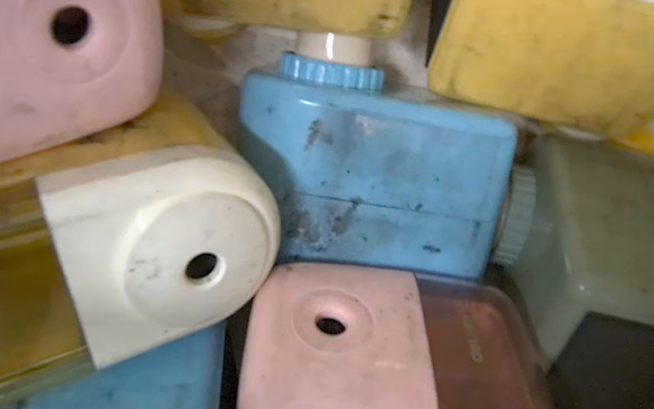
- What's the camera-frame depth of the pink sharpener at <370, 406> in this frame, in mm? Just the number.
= 135
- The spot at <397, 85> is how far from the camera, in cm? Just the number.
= 16.4
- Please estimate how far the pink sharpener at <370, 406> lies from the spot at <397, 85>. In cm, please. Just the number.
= 9.1
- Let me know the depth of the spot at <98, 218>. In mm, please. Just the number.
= 118
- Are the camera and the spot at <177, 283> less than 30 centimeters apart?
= Yes.
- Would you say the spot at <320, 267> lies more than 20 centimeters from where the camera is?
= No.
